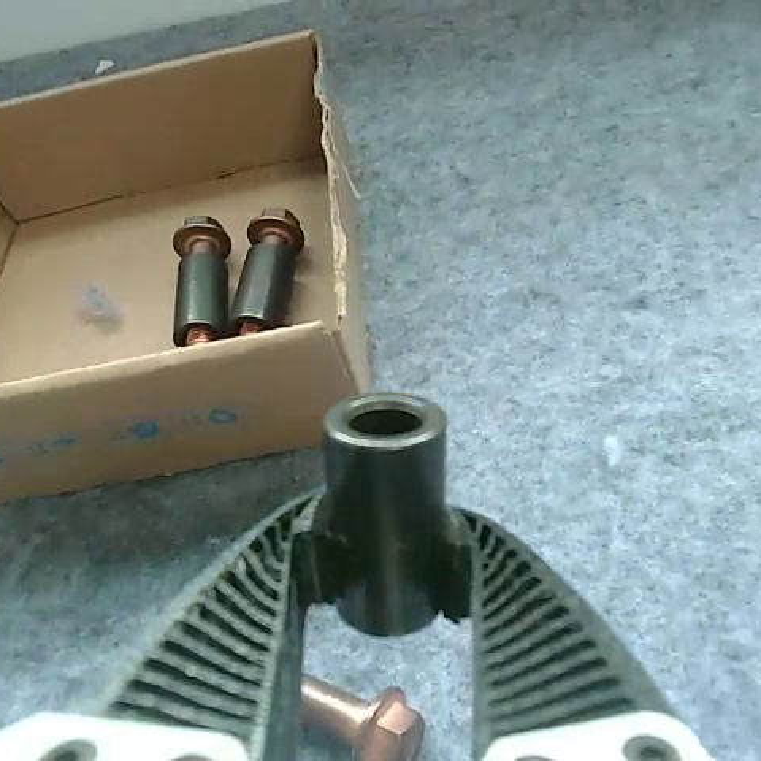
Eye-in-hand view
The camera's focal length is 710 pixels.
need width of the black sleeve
2 cm.
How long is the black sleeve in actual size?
4 cm.
